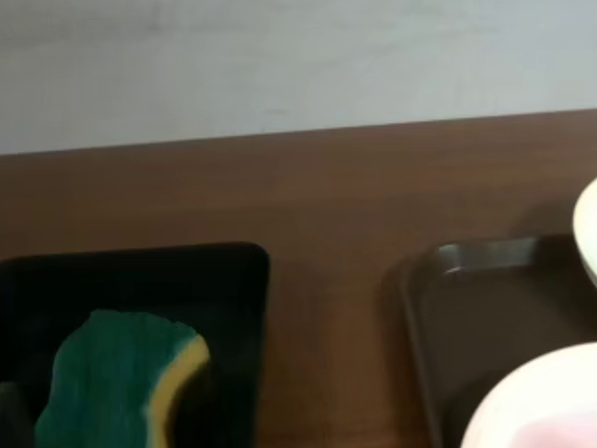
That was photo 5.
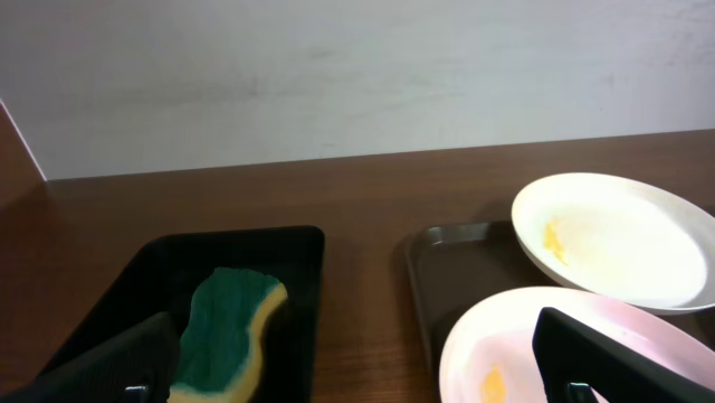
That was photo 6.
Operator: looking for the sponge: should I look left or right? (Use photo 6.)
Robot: left
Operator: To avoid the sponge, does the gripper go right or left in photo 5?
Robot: right
